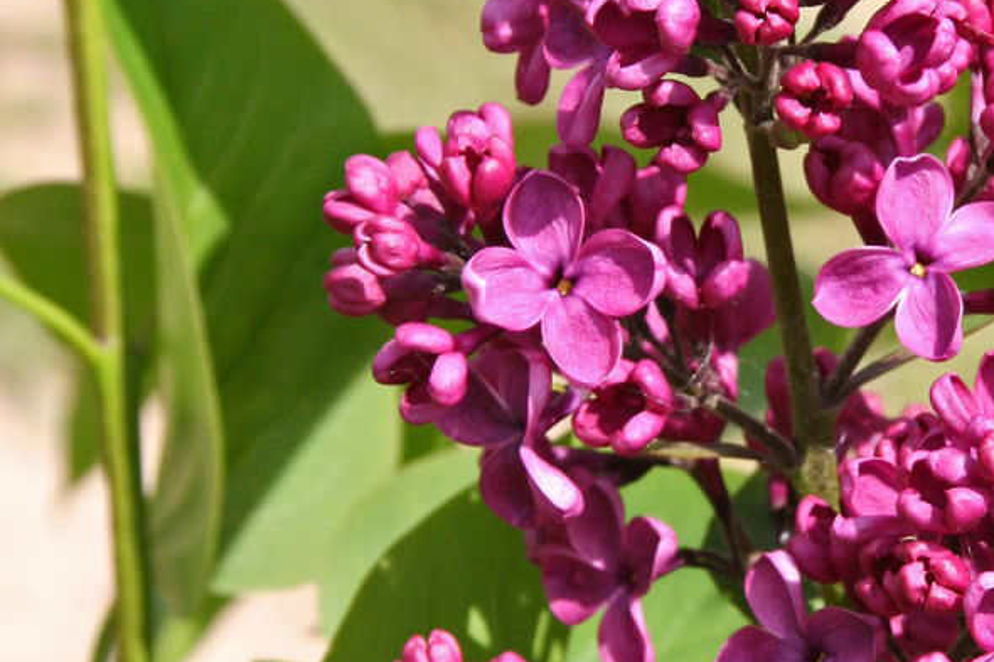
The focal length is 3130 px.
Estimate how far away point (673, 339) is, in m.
0.31
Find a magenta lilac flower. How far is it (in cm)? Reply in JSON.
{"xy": [915, 258], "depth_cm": 29.2}
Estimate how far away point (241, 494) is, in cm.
41.7
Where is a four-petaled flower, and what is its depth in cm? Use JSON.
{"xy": [563, 278], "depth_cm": 28.9}
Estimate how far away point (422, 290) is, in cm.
29.3
